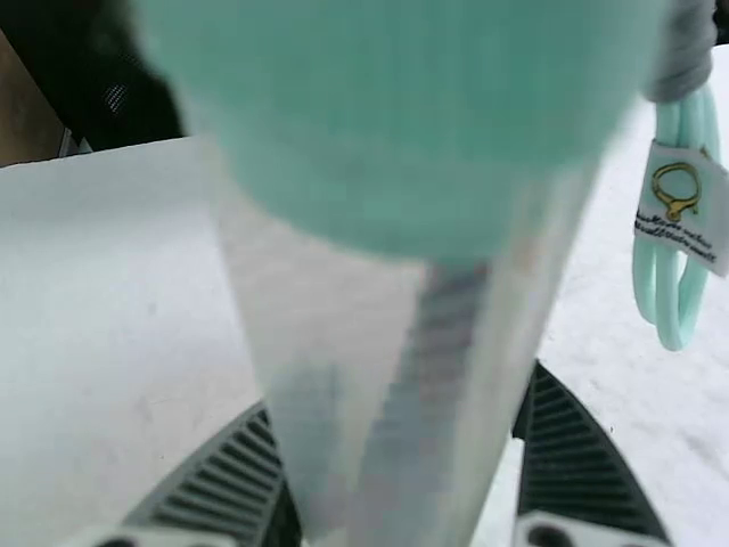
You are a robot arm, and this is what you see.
How far are the spot at x=195, y=435 and the spot at x=150, y=185 from each other (inches)?
Answer:
8.2 inches
The spot at x=60, y=199 is how far from the camera (inches)?
Answer:
14.3 inches
Looking at this photo, what's the depth of the spot at x=180, y=219 (inches)?
Answer:
13.5 inches
What's the camera depth reading for the spot at x=150, y=185 (inches)?
Answer:
14.6 inches
Measure how far the spot at x=617, y=293 and the spot at x=490, y=529 are from each other. (in inches)
Answer:
6.1 inches
In three-dimensional space, how far apart are the spot at x=60, y=199 and the spot at x=180, y=219 (inches)?
Answer:
3.7 inches
The spot at x=195, y=435 is how far from the camera (inches)?
Answer:
9.2 inches
The spot at x=190, y=362 — depth (inches)?
Answer:
10.3 inches
